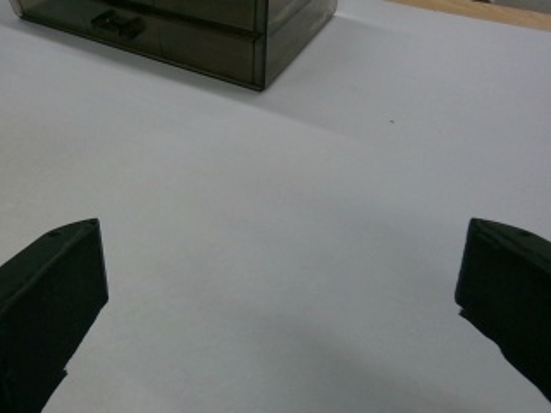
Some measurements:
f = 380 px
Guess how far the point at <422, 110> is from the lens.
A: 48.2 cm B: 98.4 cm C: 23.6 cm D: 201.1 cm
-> C
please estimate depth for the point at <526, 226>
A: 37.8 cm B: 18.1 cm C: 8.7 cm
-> B
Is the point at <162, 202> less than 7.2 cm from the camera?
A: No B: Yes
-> A
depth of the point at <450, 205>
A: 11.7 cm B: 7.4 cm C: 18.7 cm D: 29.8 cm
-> C
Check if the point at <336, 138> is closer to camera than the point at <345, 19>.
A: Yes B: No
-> A
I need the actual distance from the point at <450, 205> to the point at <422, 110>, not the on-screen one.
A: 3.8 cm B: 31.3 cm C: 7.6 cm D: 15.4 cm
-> C
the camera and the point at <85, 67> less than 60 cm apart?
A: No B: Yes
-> B
